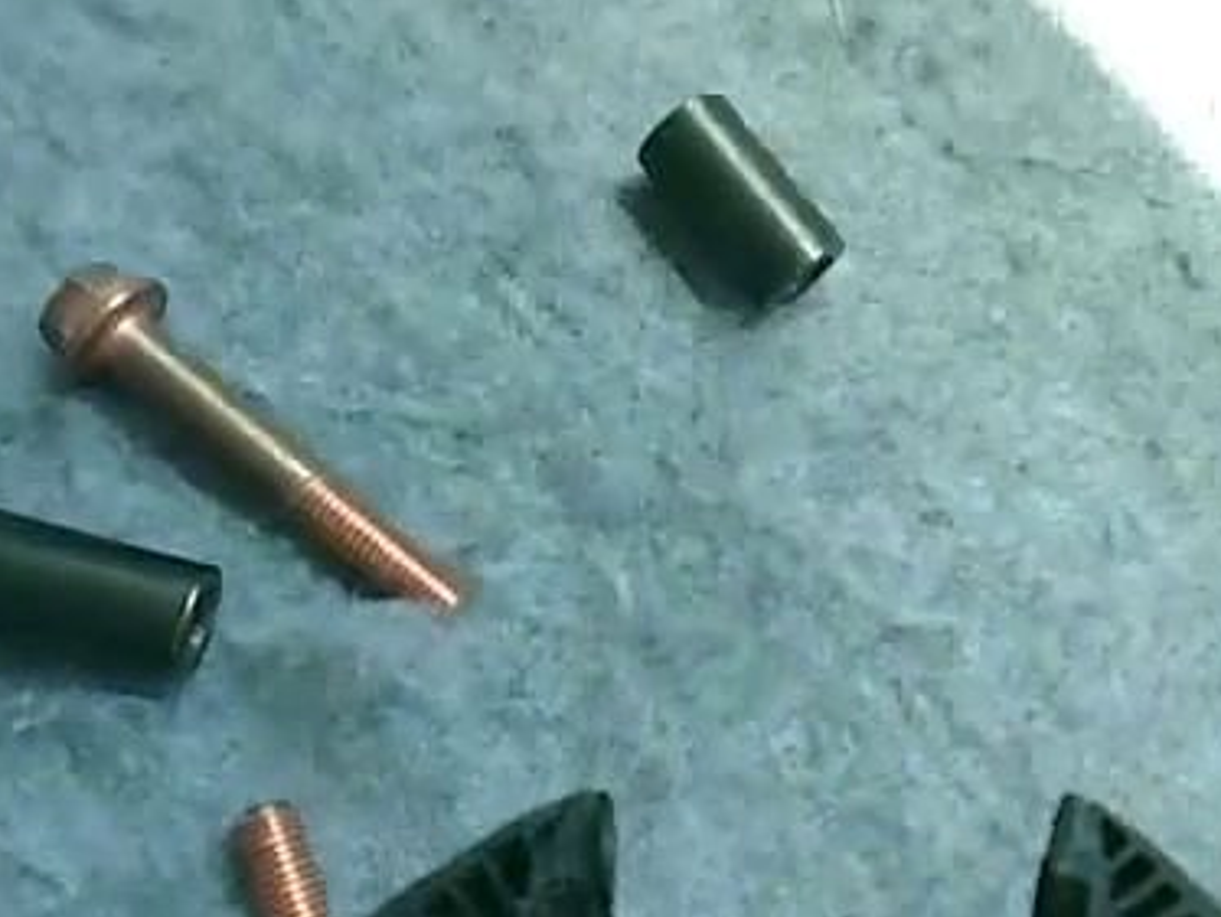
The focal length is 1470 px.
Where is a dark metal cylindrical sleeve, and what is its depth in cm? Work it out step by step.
Pixel: (63, 595)
Opposite edges: (60, 656), (92, 537)
Apparent size = sqrt((92 - 60)^2 + (656 - 537)^2) = 123 px
Actual size ≈ 1.8 cm
Depth = focal length * actual size / apparent size = 1470 * 1.8 / 123 = 21.5 cm
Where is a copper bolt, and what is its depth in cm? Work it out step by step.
Pixel: (99, 321)
Opposite edges: (68, 277), (373, 581)
Apparent size = sqrt((373 - 68)^2 + (581 - 277)^2) = 431 px
Actual size ≈ 6.3 cm
Depth = focal length * actual size / apparent size = 1470 * 6.3 / 431 = 21.5 cm
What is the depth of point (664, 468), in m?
0.243
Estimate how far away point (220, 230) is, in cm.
24.0
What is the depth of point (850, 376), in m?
0.253
